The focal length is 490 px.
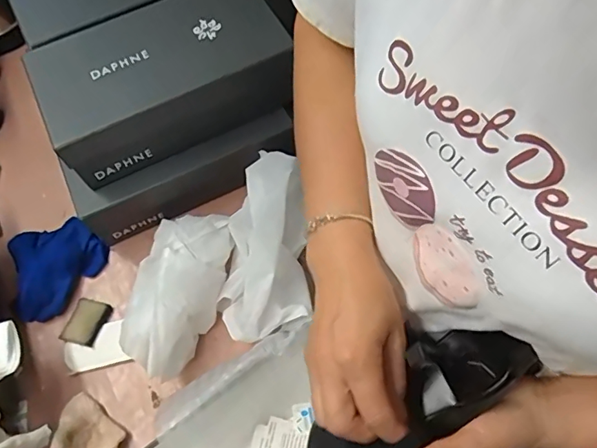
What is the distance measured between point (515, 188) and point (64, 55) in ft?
1.78

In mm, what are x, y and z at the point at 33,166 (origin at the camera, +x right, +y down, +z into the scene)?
(-400, -86, 736)

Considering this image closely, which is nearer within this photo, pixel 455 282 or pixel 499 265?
pixel 499 265

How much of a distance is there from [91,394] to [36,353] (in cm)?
9.0

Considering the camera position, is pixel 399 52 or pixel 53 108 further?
pixel 53 108

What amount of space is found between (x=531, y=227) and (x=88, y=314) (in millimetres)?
564

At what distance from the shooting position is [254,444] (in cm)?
54.7

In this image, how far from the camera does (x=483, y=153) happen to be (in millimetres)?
250

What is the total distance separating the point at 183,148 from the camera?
631 mm

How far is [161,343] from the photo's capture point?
0.54m

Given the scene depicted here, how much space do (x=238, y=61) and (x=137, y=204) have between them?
22.7 centimetres

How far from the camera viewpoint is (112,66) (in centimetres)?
57.3

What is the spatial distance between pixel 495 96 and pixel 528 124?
0.02 m

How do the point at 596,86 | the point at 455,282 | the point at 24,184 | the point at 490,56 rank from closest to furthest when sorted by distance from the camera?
1. the point at 596,86
2. the point at 490,56
3. the point at 455,282
4. the point at 24,184

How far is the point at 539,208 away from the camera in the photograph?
0.772ft

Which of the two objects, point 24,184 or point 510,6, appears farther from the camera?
point 24,184

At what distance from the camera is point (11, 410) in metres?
0.59

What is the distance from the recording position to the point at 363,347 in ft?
1.04

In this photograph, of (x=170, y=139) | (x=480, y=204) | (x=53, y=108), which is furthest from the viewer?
(x=170, y=139)

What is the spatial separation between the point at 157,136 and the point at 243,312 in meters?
0.24

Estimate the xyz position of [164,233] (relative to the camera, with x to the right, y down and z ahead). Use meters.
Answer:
(-0.174, 0.012, 0.633)

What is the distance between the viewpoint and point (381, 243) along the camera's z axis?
0.37 metres

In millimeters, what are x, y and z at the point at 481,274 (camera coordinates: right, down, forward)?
(104, 29, 277)
